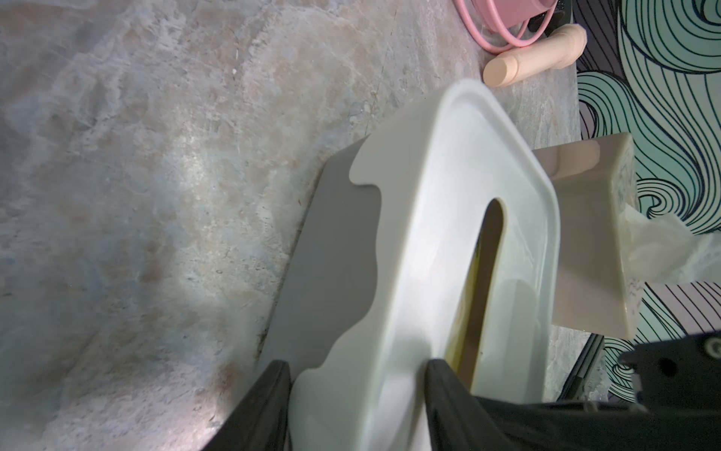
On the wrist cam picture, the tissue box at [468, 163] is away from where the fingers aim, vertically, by 6.4cm up.
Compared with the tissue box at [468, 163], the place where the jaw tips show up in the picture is lower.
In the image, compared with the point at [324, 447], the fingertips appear higher.
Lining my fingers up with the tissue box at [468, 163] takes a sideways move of 4.6cm right.
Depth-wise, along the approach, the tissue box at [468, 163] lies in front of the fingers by 4.1cm.
